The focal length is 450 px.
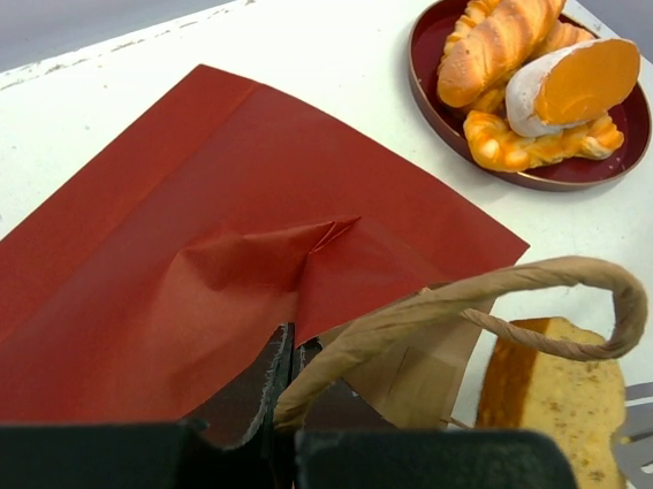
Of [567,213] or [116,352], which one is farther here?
[567,213]

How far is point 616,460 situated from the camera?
7.73 inches

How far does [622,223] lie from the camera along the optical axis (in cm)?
47.8

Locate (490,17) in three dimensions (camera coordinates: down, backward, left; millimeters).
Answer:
(-235, -468, -170)

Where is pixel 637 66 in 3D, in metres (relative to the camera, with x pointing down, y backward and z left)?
(-0.192, -0.482, -0.335)

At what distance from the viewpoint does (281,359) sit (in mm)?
109

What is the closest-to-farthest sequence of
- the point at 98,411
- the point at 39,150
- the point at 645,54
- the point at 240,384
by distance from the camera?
the point at 240,384, the point at 98,411, the point at 39,150, the point at 645,54

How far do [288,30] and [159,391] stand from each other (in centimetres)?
43.6

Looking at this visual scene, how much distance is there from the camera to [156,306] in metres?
0.261

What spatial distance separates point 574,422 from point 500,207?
0.979ft

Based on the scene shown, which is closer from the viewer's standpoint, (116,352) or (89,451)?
(89,451)

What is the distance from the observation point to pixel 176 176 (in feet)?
1.113

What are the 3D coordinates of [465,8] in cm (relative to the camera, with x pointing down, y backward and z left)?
(-29.8, -56.9, -17.6)

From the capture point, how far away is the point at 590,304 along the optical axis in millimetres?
423

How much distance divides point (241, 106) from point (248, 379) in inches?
12.78

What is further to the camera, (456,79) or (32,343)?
(456,79)

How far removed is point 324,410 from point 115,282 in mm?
243

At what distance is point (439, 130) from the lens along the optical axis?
481 millimetres

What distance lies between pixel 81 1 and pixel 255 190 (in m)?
0.317

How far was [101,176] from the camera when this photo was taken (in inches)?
13.70

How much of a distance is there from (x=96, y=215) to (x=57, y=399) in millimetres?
134

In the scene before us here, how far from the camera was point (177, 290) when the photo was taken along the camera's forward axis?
0.849ft

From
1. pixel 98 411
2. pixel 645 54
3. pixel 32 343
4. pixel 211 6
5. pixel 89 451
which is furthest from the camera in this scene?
pixel 645 54
